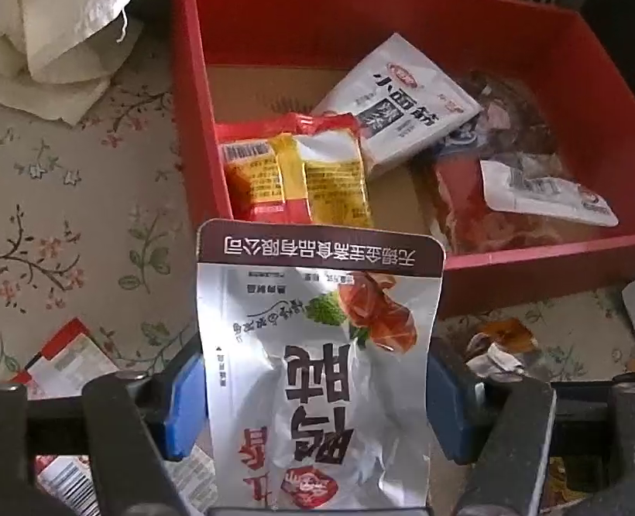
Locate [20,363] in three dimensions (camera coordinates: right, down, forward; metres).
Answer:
(-0.124, 0.046, 0.218)

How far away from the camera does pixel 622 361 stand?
32.0cm

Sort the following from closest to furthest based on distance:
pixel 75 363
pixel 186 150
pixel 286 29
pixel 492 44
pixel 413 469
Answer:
pixel 413 469, pixel 75 363, pixel 186 150, pixel 286 29, pixel 492 44

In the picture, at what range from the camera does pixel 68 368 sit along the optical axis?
0.219 metres

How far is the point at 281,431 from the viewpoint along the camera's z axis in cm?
14.6

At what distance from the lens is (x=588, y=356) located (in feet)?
1.027

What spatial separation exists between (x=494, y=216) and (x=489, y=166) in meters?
0.031

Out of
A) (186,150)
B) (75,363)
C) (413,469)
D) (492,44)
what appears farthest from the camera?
(492,44)

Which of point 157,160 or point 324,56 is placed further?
point 324,56

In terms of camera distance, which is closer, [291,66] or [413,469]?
[413,469]

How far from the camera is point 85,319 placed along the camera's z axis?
0.779 feet

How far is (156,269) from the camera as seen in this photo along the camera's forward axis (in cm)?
25.9

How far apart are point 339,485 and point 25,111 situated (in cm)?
24.4

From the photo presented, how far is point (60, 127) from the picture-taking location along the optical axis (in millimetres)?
274

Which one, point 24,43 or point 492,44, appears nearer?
point 24,43

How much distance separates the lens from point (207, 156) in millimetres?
214

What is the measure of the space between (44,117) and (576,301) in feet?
1.052

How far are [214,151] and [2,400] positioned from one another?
146 millimetres

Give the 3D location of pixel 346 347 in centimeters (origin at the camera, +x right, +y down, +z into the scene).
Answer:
(0.7, 2.3, 14.9)

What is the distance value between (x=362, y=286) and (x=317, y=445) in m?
0.043

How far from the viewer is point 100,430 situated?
0.268 feet

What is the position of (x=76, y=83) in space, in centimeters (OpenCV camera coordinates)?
(-13.1, -9.2, 28.4)

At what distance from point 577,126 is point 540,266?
0.176 metres
